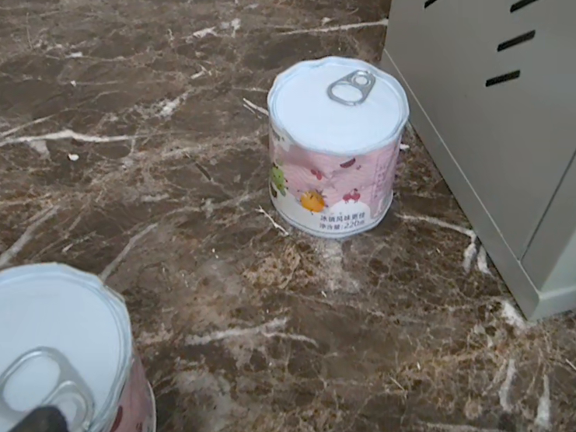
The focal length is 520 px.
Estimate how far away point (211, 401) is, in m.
0.22
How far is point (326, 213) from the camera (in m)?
0.28
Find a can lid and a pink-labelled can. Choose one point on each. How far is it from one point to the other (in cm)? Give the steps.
Can lid: at (25, 341), depth ≈ 17.5 cm
Pink-labelled can: at (336, 101), depth ≈ 27.6 cm
Offset across the image ≈ 13.4 cm
Depth offset = 27.6 - 17.5 = 10.1 cm
Total distance = sqrt(offset across the image^2 + depth offset^2) = sqrt(13.4^2 + 10.1^2) = 16.8 cm
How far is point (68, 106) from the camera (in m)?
0.35
